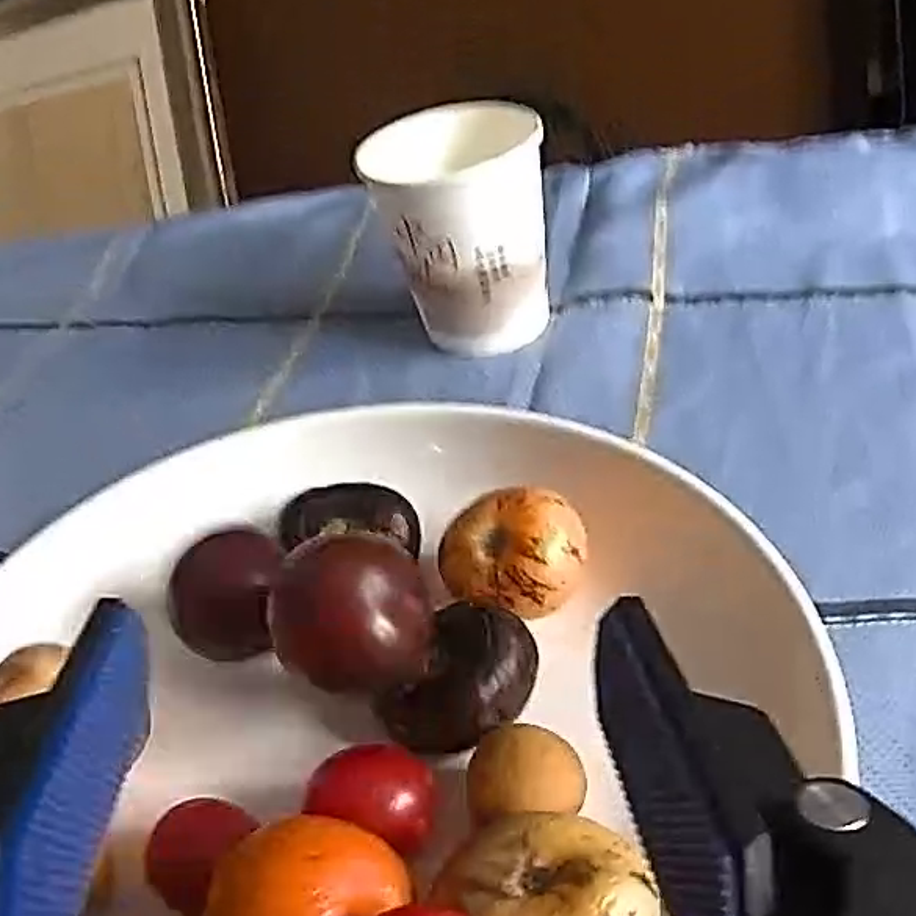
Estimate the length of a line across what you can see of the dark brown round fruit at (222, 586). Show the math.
True size: about 3.9 cm
Endpoints: (210, 660), (233, 527)
Size in the image = sqrt((233 - 210)^2 + (660 - 527)^2) = 135 px
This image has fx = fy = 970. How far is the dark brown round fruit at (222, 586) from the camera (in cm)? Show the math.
Depth = focal length * true size / size in the image = 970 * 3.9 / 135 = 28.0 cm
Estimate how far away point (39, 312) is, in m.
0.532
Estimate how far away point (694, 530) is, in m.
0.244
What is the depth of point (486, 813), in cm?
19.4
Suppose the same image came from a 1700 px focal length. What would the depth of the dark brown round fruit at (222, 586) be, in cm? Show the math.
Depth = focal length * true size / size in the image = 1700 * 3.9 / 135 = 49.1 cm
